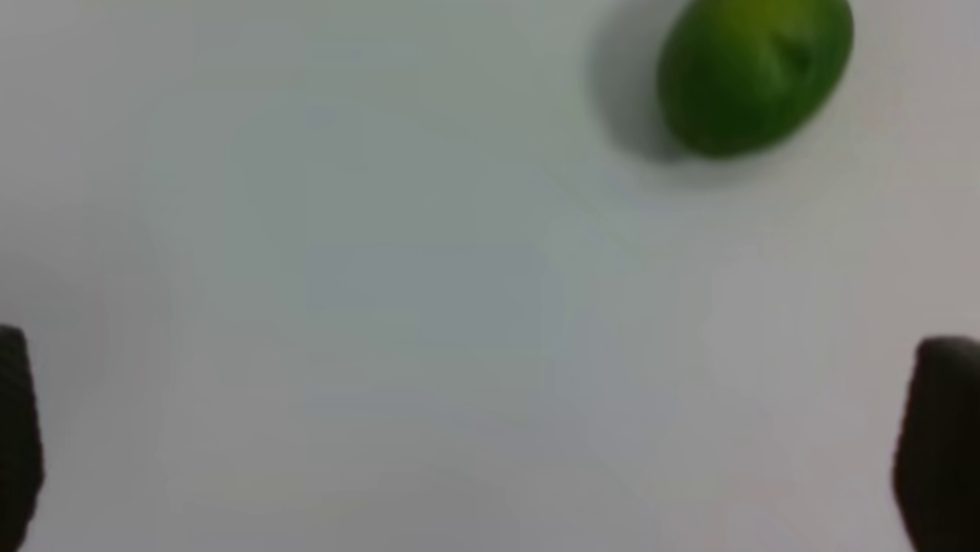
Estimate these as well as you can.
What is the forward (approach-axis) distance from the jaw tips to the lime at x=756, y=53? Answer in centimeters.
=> 26.5 cm
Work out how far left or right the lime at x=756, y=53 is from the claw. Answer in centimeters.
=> 11.7 cm to the right
